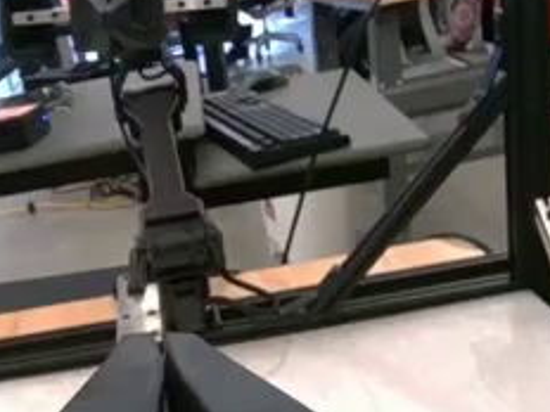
### Camera distance of point x=250, y=188?
approx. 121.0 centimetres

### Of point x=67, y=112 and point x=344, y=304, which one is farther from the camera?
point x=67, y=112

### Which of point x=513, y=5 and point x=60, y=207 is at the greater distance from the camera?
point x=60, y=207

### What's the straight distance from point x=513, y=5 over to point x=344, y=304?
approx. 31.9 centimetres

